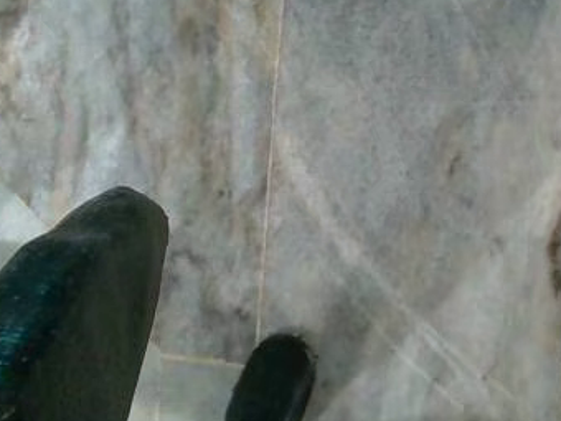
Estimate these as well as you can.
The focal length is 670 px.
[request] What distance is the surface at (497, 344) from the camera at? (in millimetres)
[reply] That's 645 millimetres.
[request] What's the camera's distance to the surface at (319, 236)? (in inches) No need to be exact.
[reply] Approximately 26 inches.
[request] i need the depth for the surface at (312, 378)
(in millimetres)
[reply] Estimated at 638 millimetres.
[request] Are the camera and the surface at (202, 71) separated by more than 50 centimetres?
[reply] Yes
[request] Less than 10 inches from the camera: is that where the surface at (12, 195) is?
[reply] No
